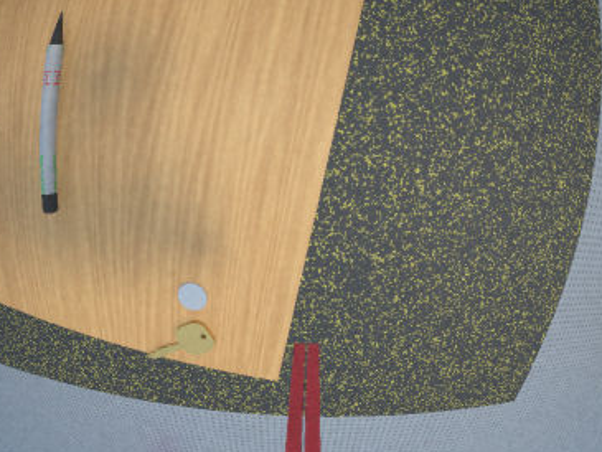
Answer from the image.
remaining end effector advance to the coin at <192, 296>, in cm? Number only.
8.1
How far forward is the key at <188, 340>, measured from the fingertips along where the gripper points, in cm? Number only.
8.0
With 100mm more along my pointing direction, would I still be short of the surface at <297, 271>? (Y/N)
N
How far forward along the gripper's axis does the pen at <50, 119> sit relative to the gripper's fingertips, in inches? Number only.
2.8
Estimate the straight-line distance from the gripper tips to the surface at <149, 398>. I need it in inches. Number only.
7.4
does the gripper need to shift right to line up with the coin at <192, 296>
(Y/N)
N
